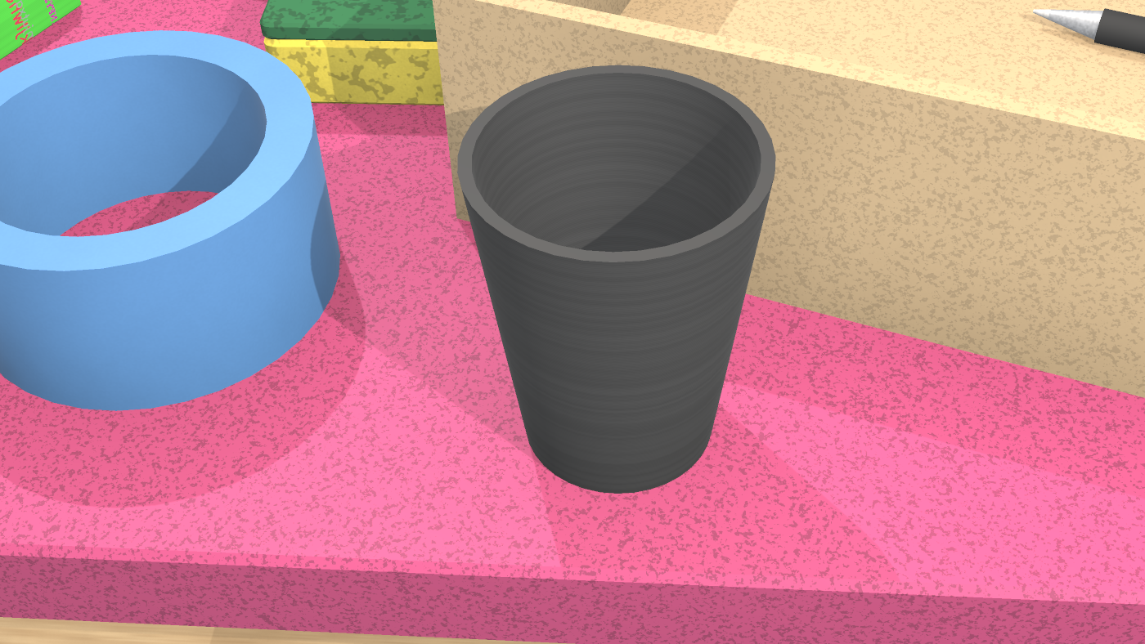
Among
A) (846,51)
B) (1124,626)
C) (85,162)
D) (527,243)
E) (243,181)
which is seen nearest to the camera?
(527,243)

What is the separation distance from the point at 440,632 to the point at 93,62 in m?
0.182

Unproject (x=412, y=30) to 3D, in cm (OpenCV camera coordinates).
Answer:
(-4.8, -8.8, 43.4)

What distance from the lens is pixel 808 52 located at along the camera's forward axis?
1.525ft

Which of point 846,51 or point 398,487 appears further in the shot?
point 846,51

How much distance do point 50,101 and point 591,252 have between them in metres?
0.191

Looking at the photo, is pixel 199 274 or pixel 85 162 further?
pixel 85 162

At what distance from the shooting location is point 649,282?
0.282 m

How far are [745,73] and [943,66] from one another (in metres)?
0.141

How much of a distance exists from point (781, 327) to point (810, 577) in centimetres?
8.0

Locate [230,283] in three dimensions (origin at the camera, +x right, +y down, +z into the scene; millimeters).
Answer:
(-83, -9, 351)

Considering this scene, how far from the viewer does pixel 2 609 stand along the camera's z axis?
352 millimetres

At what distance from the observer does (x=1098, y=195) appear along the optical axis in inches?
12.79

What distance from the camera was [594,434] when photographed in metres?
0.323

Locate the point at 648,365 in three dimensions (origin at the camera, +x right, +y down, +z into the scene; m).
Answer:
(0.016, 0.009, 0.303)

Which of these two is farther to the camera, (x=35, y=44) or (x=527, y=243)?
(x=35, y=44)

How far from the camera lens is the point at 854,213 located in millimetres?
356

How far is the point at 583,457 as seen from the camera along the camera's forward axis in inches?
13.06

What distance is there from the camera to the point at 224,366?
0.365 meters

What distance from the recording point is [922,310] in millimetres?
368

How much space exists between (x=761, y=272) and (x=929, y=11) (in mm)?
151

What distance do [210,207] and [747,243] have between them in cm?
13.4

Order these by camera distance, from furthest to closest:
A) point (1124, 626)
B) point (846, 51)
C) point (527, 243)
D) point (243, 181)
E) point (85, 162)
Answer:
point (846, 51)
point (85, 162)
point (243, 181)
point (1124, 626)
point (527, 243)
